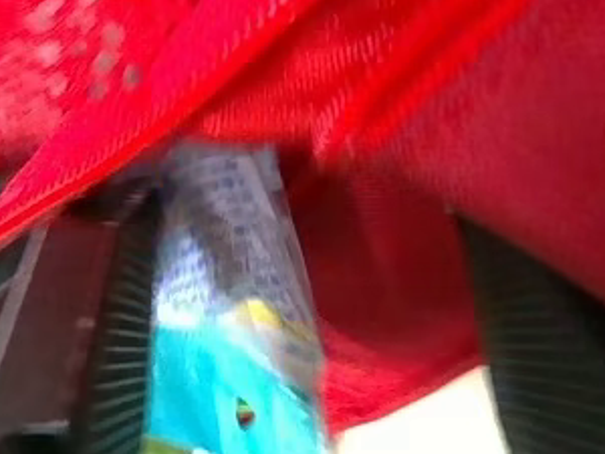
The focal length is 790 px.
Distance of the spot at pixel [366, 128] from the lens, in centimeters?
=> 6.1 cm, roughly.
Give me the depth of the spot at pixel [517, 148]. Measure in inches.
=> Roughly 2.4 in.
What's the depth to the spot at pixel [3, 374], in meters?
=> Close to 0.062 m.
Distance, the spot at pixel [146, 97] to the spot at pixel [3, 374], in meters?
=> roughly 0.027 m
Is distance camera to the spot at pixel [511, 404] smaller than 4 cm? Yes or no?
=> no
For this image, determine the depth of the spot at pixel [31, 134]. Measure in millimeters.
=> 91 mm.
